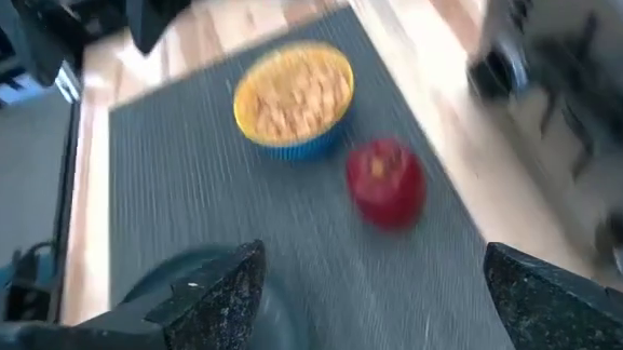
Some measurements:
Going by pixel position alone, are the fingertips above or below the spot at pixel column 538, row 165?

In the frame, the fingertips are below the spot at pixel column 538, row 165.

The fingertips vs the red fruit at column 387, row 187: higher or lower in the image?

The fingertips are lower in the image.

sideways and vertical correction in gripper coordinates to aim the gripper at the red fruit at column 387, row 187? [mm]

Shift 19 millimeters right and 26 millimeters down.

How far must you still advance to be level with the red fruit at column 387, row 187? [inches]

5.6 inches forward.

